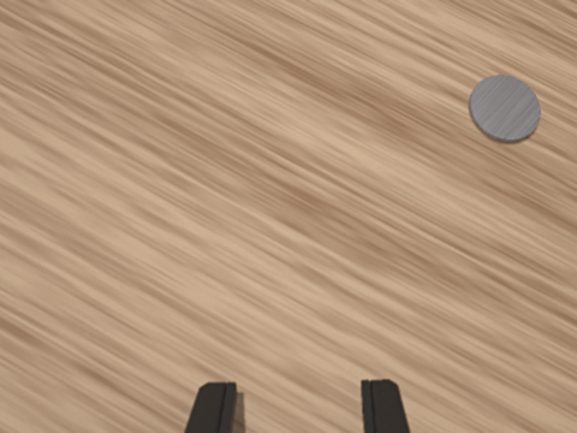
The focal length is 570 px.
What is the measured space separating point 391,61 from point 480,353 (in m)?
0.085

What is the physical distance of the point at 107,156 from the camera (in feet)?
0.507

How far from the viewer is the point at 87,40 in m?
0.164

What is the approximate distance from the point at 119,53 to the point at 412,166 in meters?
0.088

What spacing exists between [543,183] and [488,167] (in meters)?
0.016

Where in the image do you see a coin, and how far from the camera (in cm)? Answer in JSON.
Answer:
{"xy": [504, 108], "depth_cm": 16.1}

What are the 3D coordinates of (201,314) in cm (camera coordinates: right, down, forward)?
(-2.2, 2.4, 14.3)

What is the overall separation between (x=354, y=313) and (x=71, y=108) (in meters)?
0.093

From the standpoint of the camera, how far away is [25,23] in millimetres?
165

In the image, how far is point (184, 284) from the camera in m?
0.145

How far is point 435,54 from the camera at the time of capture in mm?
167

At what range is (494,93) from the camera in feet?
0.532

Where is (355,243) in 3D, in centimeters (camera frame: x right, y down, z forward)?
(1.8, 0.7, 15.0)

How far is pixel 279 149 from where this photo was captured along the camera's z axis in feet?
0.515

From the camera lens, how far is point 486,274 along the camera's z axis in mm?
149
